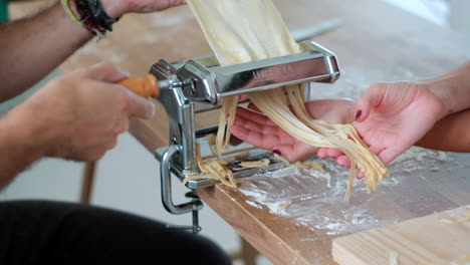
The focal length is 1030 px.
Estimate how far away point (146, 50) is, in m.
1.518
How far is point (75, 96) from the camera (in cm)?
97.0
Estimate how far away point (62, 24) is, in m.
1.395
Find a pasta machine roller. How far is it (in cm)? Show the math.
Location: (209, 93)
Edge pixels: (157, 150), (311, 41)
Span in the image = sqrt((311 - 157)^2 + (150 - 41)^2) = 189 px
Actual span: about 20.0 cm
Distance from the camera = focal length * actual span / span in the image = 1030 * 20.0 / 189 = 109.0 cm
